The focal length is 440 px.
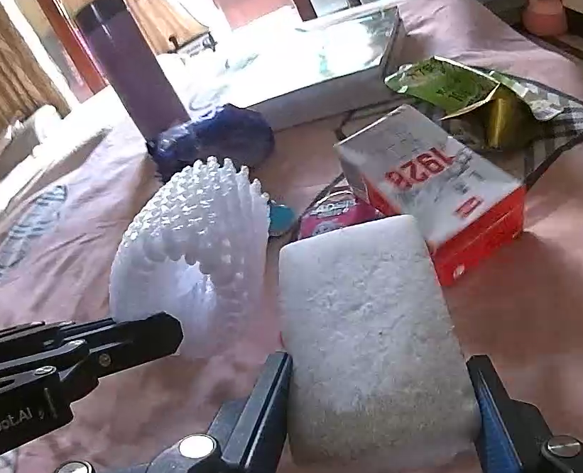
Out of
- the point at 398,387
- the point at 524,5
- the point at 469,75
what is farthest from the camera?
the point at 524,5

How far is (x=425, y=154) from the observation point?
19.5cm

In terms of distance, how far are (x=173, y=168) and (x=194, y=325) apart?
0.634 ft

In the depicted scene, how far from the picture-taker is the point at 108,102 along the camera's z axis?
1779mm

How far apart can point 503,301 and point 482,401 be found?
3.16 inches

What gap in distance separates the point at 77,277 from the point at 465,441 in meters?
0.36

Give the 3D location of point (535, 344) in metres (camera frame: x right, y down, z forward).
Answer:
(0.086, 0.039, 0.135)

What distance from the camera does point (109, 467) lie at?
0.19m

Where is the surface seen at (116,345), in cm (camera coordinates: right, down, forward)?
(-6.9, 4.1, 15.7)

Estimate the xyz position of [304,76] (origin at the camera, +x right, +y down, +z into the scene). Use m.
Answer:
(0.007, -0.136, 0.357)

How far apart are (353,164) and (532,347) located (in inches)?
4.65

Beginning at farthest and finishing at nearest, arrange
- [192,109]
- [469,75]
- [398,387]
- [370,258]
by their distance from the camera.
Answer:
[192,109], [469,75], [370,258], [398,387]

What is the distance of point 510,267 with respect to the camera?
6.47 inches

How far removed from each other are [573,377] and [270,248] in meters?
0.18

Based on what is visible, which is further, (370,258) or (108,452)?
(108,452)

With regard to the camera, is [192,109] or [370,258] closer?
[370,258]

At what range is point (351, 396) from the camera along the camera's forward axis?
3.99 inches

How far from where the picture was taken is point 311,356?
11.3cm

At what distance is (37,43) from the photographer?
2.10m

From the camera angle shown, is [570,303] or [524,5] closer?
[570,303]

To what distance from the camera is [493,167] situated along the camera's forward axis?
17.1 centimetres

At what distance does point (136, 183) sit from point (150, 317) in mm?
304

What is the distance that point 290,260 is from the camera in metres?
0.14
